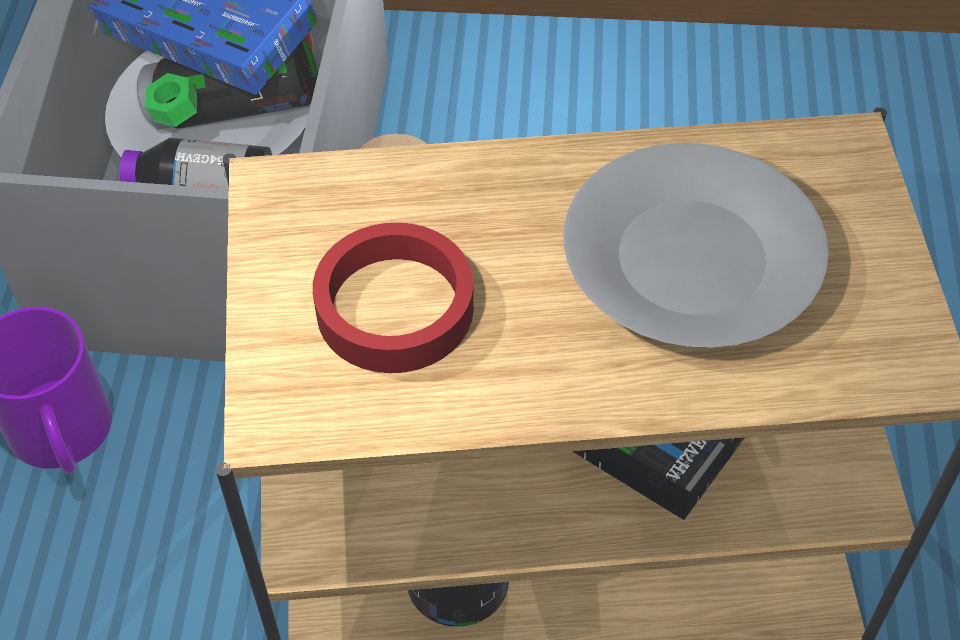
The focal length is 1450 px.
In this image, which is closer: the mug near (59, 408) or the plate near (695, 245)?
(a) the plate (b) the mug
(a) the plate
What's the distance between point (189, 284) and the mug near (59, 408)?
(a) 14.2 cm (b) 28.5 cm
(a) 14.2 cm
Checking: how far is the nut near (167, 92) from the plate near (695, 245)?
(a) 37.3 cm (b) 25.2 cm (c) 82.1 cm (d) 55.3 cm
(d) 55.3 cm
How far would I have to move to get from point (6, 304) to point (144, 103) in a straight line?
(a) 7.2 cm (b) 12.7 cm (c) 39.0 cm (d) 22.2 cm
(d) 22.2 cm
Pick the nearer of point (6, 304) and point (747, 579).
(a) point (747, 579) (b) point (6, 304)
(a) point (747, 579)
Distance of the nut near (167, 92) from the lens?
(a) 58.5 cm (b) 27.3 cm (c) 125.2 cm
(c) 125.2 cm
